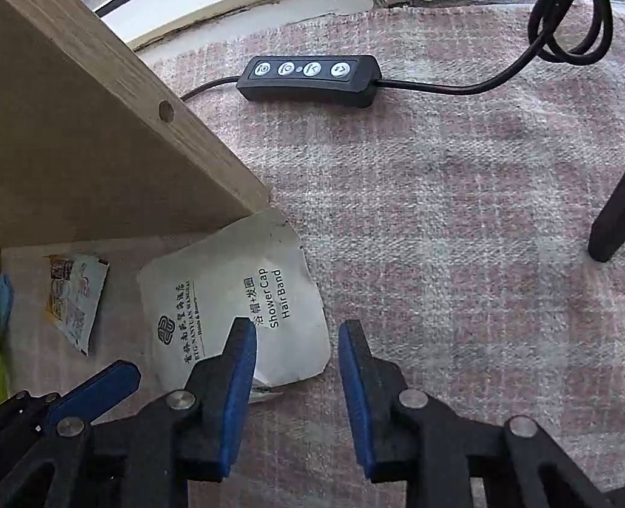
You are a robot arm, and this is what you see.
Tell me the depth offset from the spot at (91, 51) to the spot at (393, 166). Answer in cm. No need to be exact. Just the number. 7
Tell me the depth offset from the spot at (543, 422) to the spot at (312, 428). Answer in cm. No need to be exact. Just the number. 3
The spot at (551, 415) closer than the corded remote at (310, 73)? Yes.
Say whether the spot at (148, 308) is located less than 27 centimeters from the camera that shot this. Yes.
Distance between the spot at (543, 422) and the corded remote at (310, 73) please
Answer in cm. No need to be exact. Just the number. 17
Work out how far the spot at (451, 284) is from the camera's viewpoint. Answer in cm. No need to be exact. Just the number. 13
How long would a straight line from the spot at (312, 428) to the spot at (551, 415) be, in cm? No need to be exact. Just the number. 10
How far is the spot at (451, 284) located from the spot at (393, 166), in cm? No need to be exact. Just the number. 5
